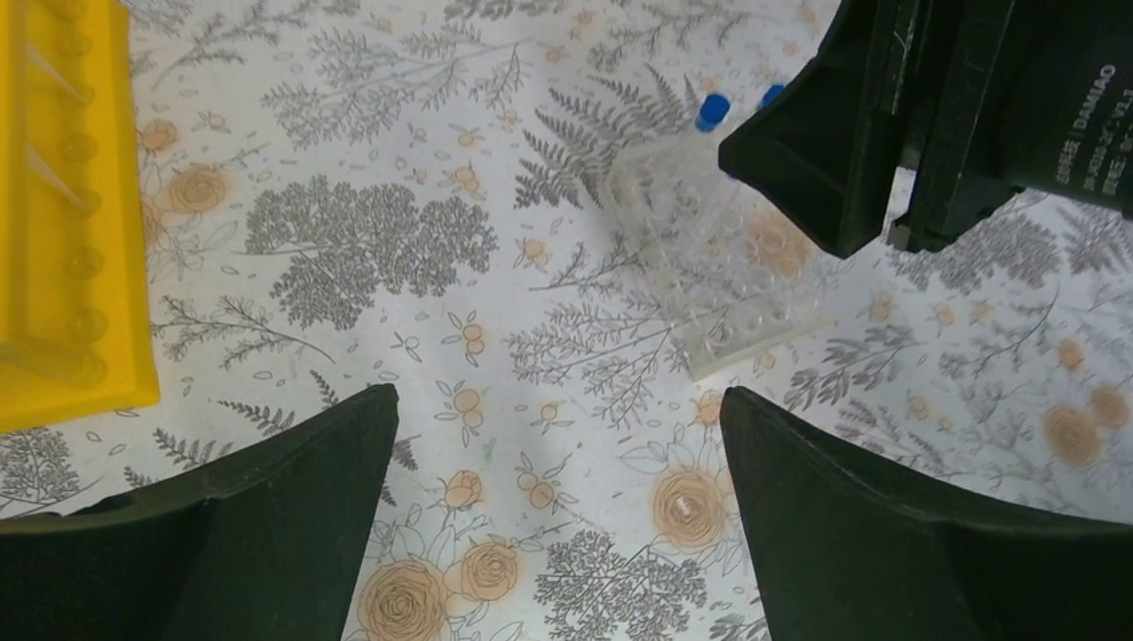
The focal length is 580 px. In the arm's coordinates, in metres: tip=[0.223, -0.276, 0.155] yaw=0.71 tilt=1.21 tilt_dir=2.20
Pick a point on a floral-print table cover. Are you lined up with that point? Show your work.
Floral-print table cover: pixel (384, 136)
Going straight down, the gripper lands at: (507, 459)
Offset right in the image ≈ -0.079 m
Offset up in the image ≈ 0.181 m
Image right, in the arm's axes = (cos(yaw), sin(yaw)) = (cos(0.71), sin(0.71)) = (0.758, 0.652)
Image up, in the arm's axes = (-sin(yaw), cos(yaw)) = (-0.652, 0.758)
Move = offset right × image right + offset up × image up = -0.079 × (0.758, 0.652) + 0.181 × (-0.652, 0.758) = (-0.178, 0.086) m
New position = tip + move = (0.223, -0.276) + (-0.178, 0.086) = (0.045, -0.190) m
Distance to move = √((-0.178)² + 0.086²) = 0.198 m
Lined up (within 0.02 m)? 0.198 ≥ 0.02, so no
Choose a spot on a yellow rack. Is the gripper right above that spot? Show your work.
Yellow rack: pixel (76, 357)
Going straight down, the gripper lands at: (507, 459)
Offset right in the image ≈ -0.186 m
Offset up in the image ≈ 0.035 m
Image right, in the arm's axes = (cos(yaw), sin(yaw)) = (cos(0.71), sin(0.71)) = (0.758, 0.652)
Image up, in the arm's axes = (-sin(yaw), cos(yaw)) = (-0.652, 0.758)
Move = offset right × image right + offset up × image up = -0.186 × (0.758, 0.652) + 0.035 × (-0.652, 0.758) = (-0.164, -0.095) m
New position = tip + move = (0.223, -0.276) + (-0.164, -0.095) = (0.059, -0.371) m
Distance to move = √((-0.164)² + (-0.095)²) = 0.190 m
Lined up (within 0.02 m)? 0.190 ≥ 0.02, so no
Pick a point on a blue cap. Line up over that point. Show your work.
Blue cap: pixel (714, 110)
Going straight down, the gripper lands at: (507, 459)
Offset right in the image ≈ 0.085 m
Offset up in the image ≈ 0.156 m
Image right, in the arm's axes = (cos(yaw), sin(yaw)) = (cos(0.71), sin(0.71)) = (0.758, 0.652)
Image up, in the arm's axes = (-sin(yaw), cos(yaw)) = (-0.652, 0.758)
Move = offset right × image right + offset up × image up = 0.085 × (0.758, 0.652) + 0.156 × (-0.652, 0.758) = (-0.037, 0.174) m
New position = tip + move = (0.223, -0.276) + (-0.037, 0.174) = (0.186, -0.102) m
Distance to move = √((-0.037)² + 0.174²) = 0.178 m
Lined up to begin with (within 0.02 m)? 0.178 ≥ 0.02, so no
